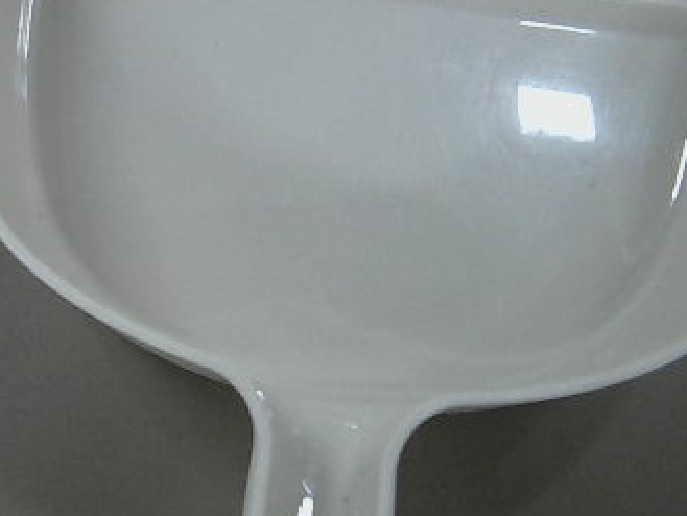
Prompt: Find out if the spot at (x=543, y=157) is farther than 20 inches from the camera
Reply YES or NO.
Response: NO.

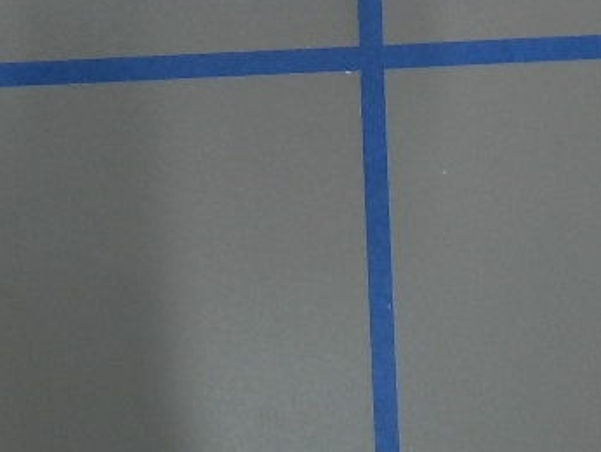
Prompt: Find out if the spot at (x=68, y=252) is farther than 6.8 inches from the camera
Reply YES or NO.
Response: YES.

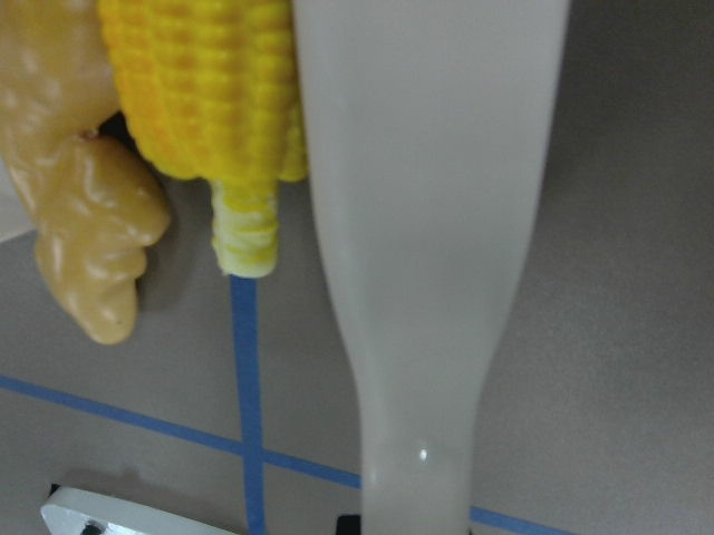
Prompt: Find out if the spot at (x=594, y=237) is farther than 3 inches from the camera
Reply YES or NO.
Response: YES.

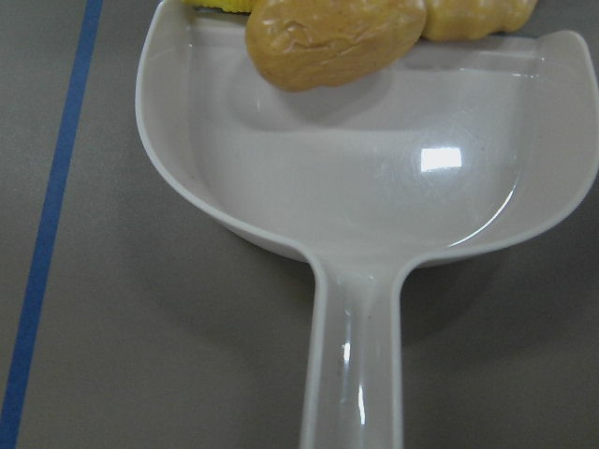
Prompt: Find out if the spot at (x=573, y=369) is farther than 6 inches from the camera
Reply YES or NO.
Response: YES.

